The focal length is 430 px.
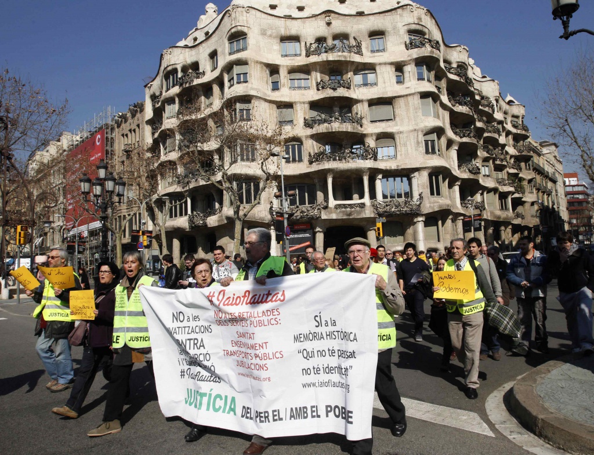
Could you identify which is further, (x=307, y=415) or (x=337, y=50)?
(x=337, y=50)

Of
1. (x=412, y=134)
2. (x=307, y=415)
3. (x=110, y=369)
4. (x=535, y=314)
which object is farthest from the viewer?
(x=412, y=134)

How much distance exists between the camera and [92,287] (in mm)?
36562

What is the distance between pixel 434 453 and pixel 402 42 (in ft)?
118

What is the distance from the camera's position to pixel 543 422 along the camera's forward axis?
393cm

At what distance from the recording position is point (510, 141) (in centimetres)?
5678

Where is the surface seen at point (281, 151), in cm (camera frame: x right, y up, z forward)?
(-115, 546, 3088)

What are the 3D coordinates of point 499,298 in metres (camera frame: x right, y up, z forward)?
(2.97, -1.04, 6.28)

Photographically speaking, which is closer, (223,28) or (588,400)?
(588,400)

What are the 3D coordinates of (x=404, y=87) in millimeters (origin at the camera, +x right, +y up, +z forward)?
(8493, 11057, 33812)

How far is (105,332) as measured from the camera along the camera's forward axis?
4949 millimetres

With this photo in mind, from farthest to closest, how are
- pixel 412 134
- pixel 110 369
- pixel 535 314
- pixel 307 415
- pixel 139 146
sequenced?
pixel 139 146 > pixel 412 134 > pixel 535 314 > pixel 110 369 > pixel 307 415

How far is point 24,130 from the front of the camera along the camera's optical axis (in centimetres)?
2247

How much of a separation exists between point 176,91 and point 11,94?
16.5 meters

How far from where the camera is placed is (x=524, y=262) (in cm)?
734

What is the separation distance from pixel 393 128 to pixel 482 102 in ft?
57.7

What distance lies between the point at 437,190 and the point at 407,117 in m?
6.23

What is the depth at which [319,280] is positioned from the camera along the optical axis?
396 centimetres

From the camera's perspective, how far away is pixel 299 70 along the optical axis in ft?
113

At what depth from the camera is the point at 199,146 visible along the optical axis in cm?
2900

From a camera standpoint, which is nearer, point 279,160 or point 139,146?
point 279,160

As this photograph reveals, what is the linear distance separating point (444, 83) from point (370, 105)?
7809 mm

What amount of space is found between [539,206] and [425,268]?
2394 inches
